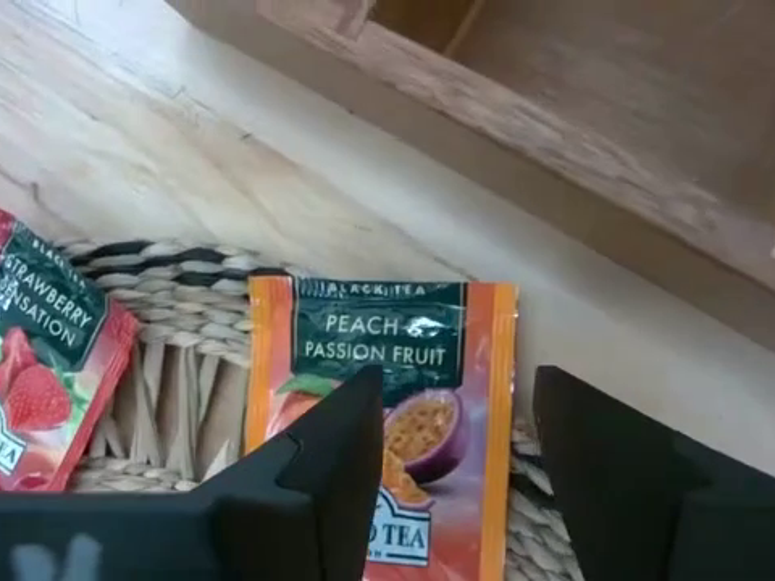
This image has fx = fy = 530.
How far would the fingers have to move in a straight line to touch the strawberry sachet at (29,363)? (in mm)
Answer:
About 123 millimetres straight-line.
